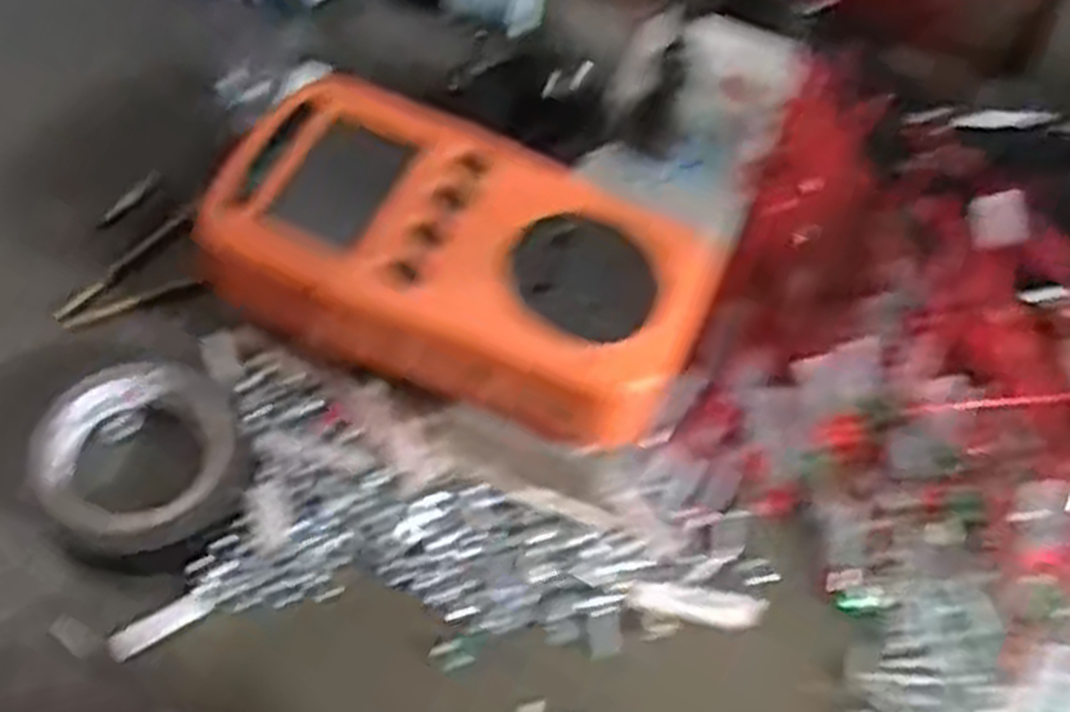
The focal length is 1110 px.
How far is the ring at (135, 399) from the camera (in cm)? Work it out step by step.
Edges: (25, 460), (248, 460)
Real size ≈ 6.3 cm
Size in the image = 248 − 25 = 223 px
Depth = focal length × real size / size in the image = 1110 × 6.3 / 223 = 31.4 cm
